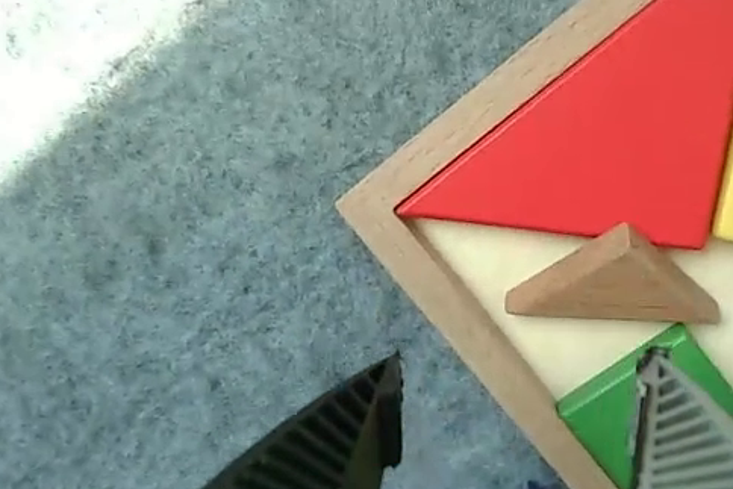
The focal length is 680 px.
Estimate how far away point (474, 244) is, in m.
0.160
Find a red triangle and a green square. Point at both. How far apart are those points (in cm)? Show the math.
Red triangle: at (621, 141), depth ≈ 14.3 cm
Green square: at (595, 409), depth ≈ 16.1 cm
Gap in the image plane ≈ 6.0 cm
Depth gap = 16.1 - 14.3 = 1.8 cm
Total distance = sqrt(gap in the image plane^2 + depth gap^2) = sqrt(6.0^2 + 1.8^2) = 6.3 cm
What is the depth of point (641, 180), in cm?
14.4
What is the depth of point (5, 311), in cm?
18.2
